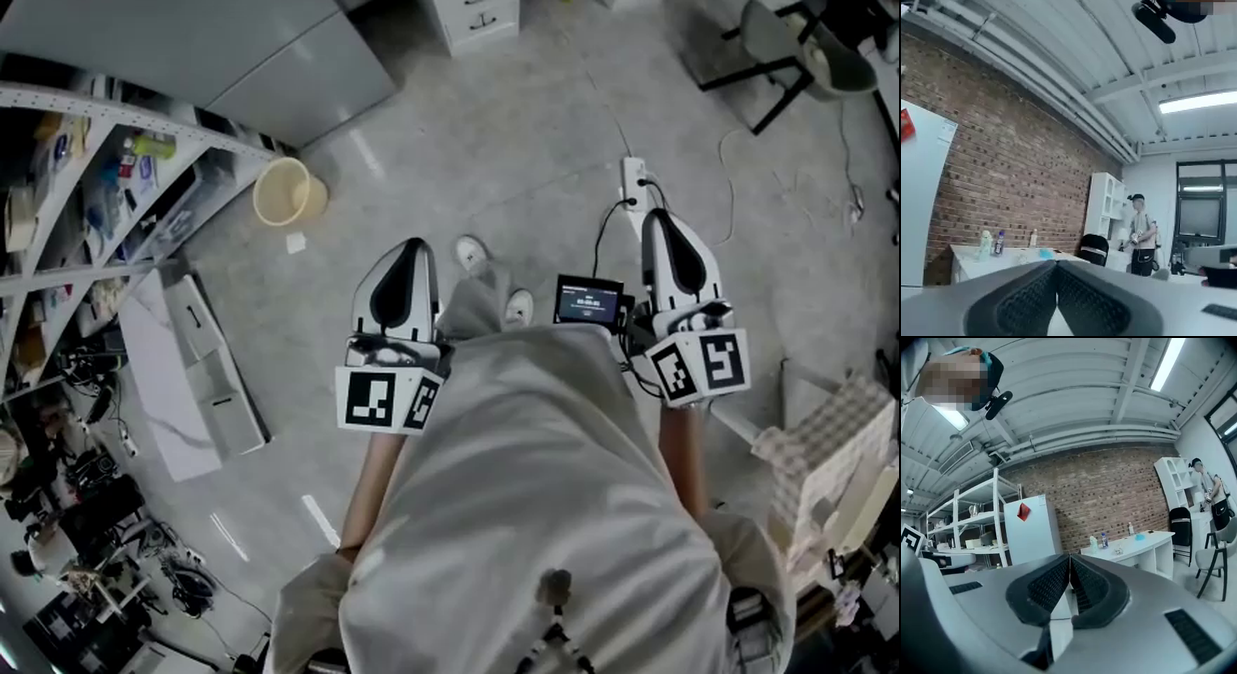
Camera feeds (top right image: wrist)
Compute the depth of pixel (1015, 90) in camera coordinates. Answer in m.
Roughly 1.68m from the viewpoint.
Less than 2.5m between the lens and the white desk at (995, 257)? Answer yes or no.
Yes
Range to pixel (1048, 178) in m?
1.94m from the camera.
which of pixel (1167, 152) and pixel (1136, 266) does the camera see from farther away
Pixel (1167, 152).
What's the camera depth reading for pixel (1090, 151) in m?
Maybe 2.73m.
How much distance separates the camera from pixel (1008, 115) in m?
Estimated at 1.58m.
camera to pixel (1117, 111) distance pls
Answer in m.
2.59m, roughly.
